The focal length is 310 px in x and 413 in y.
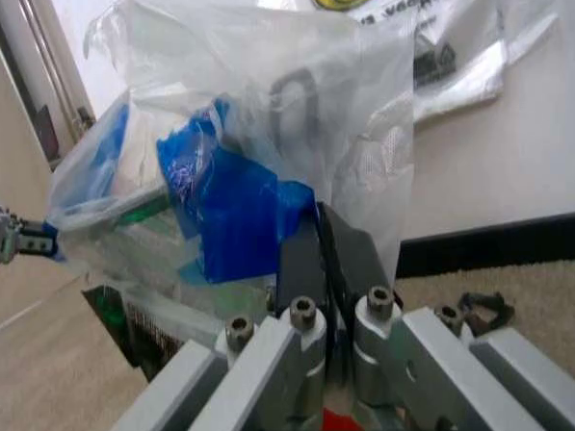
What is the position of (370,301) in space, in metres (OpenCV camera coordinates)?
(0.024, 0.018, 0.089)

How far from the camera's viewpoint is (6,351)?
1.206 metres

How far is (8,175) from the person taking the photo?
168.8 centimetres

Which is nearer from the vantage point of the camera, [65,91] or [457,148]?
[457,148]

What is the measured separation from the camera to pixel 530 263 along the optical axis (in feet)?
1.429

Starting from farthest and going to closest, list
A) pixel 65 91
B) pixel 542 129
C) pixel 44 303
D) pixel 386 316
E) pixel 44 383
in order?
pixel 65 91 → pixel 44 303 → pixel 44 383 → pixel 542 129 → pixel 386 316

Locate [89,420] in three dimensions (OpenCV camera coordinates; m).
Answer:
(-0.370, 0.287, 0.570)

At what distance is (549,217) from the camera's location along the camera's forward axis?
41.5cm

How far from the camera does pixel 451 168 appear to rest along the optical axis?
45.8 centimetres

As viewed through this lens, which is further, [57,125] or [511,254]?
[57,125]

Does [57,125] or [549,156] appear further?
[57,125]

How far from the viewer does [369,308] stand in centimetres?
9.0

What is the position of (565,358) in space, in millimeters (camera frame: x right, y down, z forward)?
(285, 110, 318)

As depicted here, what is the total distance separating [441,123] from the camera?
0.446m

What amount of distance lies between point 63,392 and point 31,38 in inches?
136.94

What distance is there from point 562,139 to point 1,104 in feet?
7.639

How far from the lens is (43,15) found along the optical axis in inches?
112.15

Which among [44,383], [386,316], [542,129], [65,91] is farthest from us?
[65,91]

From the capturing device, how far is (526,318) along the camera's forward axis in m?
0.374

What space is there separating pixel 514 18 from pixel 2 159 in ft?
7.335

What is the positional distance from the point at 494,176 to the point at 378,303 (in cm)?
43.9

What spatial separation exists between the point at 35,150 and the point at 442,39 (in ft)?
7.114

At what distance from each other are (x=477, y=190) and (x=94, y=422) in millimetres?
703
